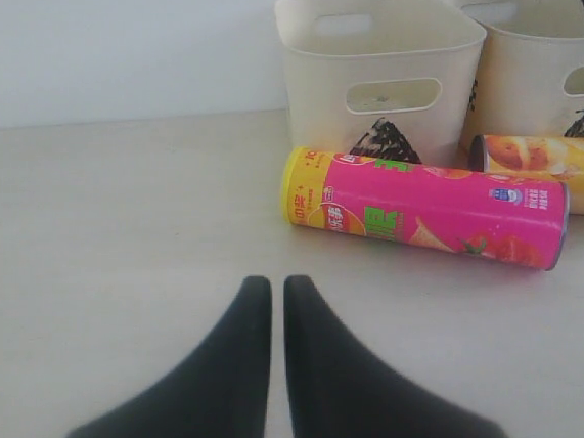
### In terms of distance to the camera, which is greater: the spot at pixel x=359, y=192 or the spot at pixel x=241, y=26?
the spot at pixel x=241, y=26

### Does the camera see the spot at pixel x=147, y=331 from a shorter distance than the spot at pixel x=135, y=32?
yes

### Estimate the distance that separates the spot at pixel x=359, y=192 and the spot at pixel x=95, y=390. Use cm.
approximately 23.2 cm

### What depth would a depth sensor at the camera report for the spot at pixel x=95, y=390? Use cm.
approximately 32.4 cm

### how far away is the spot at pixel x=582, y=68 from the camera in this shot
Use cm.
approximately 43.9 cm

